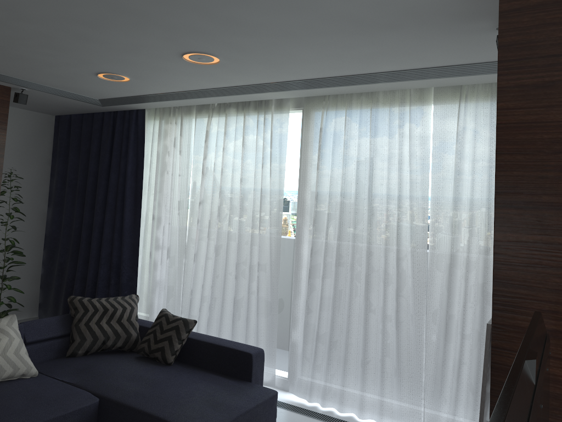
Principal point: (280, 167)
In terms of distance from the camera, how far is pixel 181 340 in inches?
151

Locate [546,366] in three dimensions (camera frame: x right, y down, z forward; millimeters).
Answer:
(720, 538, 1315)

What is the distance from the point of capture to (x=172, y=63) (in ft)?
11.2

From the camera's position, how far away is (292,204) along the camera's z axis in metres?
4.41

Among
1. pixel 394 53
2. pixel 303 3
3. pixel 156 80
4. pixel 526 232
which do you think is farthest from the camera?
pixel 156 80

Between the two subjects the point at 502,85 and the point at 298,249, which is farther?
the point at 298,249

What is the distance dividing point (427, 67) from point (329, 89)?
0.92 meters

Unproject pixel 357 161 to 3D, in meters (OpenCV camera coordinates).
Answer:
(0.62, -0.05, 3.95)

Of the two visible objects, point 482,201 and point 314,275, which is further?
point 314,275

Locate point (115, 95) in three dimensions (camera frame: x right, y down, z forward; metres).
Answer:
(-1.57, -0.69, 4.60)

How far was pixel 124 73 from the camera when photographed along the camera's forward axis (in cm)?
376

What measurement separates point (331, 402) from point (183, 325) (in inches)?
52.9

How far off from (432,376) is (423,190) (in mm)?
1345

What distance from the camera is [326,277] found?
13.1 ft

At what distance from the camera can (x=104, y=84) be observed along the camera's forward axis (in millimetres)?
4190

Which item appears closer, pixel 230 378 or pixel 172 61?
pixel 172 61

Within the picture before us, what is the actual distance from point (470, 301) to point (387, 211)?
2.82 feet

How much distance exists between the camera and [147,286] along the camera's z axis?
5133mm

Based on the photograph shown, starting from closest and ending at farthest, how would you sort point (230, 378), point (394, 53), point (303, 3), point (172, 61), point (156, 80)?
1. point (303, 3)
2. point (394, 53)
3. point (172, 61)
4. point (230, 378)
5. point (156, 80)

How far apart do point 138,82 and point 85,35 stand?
1093 millimetres

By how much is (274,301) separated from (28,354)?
6.40 feet

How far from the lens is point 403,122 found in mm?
3754

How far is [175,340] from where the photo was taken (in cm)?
381
